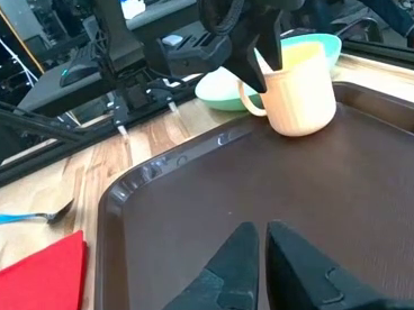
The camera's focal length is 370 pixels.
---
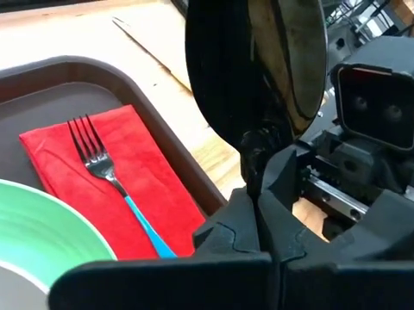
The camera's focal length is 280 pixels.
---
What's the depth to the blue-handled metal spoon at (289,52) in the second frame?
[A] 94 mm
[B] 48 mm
[A]
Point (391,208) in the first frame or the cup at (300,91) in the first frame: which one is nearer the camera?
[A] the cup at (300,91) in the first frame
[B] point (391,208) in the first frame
[B]
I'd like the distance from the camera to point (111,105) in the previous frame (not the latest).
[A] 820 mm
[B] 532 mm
[A]
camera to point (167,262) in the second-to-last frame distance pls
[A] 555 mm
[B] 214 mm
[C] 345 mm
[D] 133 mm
[C]
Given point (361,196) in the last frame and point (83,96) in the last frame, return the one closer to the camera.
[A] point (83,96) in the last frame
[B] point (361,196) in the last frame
[B]
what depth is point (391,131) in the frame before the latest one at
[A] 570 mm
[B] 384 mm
[B]
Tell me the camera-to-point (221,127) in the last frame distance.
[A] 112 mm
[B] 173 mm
[A]
